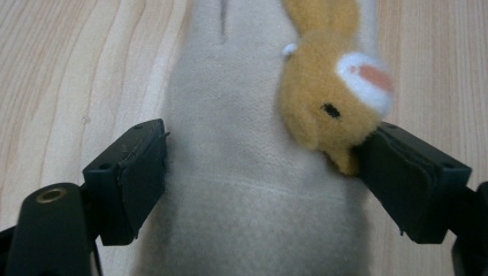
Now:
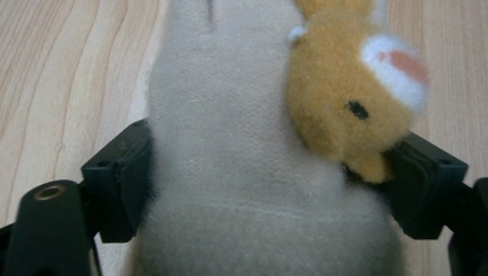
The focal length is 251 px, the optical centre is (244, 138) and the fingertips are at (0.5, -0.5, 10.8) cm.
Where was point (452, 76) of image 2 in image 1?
[422, 75]
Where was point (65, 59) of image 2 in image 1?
[90, 45]
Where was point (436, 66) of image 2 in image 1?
[409, 66]
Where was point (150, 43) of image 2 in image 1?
[165, 34]
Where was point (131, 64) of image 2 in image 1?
[148, 53]
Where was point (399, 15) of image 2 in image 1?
[380, 22]
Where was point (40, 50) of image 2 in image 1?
[69, 36]
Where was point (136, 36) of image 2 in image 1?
[153, 28]
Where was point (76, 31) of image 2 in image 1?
[100, 22]
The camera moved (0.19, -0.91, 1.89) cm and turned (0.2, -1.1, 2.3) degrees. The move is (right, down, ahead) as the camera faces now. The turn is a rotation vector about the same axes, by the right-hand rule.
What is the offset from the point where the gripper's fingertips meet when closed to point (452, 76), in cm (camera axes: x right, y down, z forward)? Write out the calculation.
In image 1: (422, 75)
Lens distortion: small
Without the rotation = (422, 75) rotated by (-0.2, 1.1, -2.3) degrees = (426, 68)
Shift in x = 426 − 452 = -26 px
Pixels from centre = 426 − 244 = 182 px
Depth = (focal length × move right − pixels from centre × move ahead) ÷ shift = (251 × 0.19 − 182 × 1.89) ÷ (-26) = (47.69 − 343.98) ÷ (-26) = -296.29 ÷ (-26) = 11.4 cm
Right of the camera ≈ 9.6 cm
Down from the camera ≈ -2.8 cm
Offset = (right, down, depth) − fingertips = (9.6, -2.8, 11.4) − (0.5, -0.5, 10.8) = (9.1, -2.3, 0.6) cm
If I closed now, would that point be between the fingertips? no
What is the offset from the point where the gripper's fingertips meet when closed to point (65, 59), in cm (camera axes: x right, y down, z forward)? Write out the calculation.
In image 1: (90, 45)
Lens distortion: small
Without the rotation = (90, 45) rotated by (-0.2, 1.1, -2.3) degrees = (93, 53)
Shift in x = 93 − 65 = 28 px
Pixels from centre = 93 − 244 = -151 px
Depth = (focal length × move right − pixels from centre × move ahead) ÷ shift = (251 × 0.19 − (-151) × 1.89) ÷ 28 = (47.69 − (-285.39)) ÷ 28 = 333.08 ÷ 28 = 11.9 cm
Right of the camera = (x − centre x) × depth ÷ focal length = (65 − 244) × 11.9 ÷ 251 = -8.5 cm
Down from the camera = (y − centre y) × depth ÷ focal length = (59 − 138) × 11.9 ÷ 251 = -3.7 cm
Offset = (right, down, depth) − fingertips = (-8.5, -3.7, 11.9) − (0.5, -0.5, 10.8) = (-9.0, -3.2, 1.1) cm
If I closed now, would that point be between the fingertips? no
